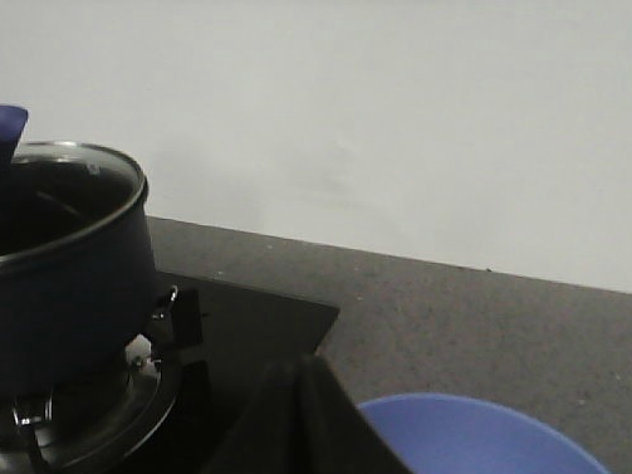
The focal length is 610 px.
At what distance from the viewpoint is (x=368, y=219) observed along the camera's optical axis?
58.1 centimetres

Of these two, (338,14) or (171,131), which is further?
(171,131)

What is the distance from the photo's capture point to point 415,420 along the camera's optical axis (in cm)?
31.2

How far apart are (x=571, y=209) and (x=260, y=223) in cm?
28.9

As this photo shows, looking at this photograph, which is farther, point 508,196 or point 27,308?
point 508,196

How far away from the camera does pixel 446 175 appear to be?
0.533 metres

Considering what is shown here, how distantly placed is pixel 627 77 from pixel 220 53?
1.077 ft

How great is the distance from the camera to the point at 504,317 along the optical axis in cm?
49.3

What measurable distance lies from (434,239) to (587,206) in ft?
0.424

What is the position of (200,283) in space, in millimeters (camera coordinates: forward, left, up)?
(537, 102, -41)

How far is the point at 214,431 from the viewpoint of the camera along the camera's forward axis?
15.18 inches

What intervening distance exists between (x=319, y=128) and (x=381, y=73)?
7.6cm

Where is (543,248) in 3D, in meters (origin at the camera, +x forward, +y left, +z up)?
(0.536, -0.195, -0.010)

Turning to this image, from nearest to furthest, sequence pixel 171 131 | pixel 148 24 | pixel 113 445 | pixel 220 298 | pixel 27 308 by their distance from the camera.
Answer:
pixel 27 308 < pixel 113 445 < pixel 220 298 < pixel 148 24 < pixel 171 131

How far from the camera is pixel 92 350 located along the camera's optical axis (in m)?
0.335

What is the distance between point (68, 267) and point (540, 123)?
1.193ft

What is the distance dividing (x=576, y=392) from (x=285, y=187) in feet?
1.014

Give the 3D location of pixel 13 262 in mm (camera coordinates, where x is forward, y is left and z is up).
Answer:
(289, 143, -12)

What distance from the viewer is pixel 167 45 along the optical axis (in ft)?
1.855

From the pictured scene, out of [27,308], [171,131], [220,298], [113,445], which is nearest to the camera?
[27,308]

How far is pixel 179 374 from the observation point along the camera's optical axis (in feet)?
1.379

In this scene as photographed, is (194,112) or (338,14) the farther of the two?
(194,112)

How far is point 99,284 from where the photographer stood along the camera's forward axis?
32.6cm
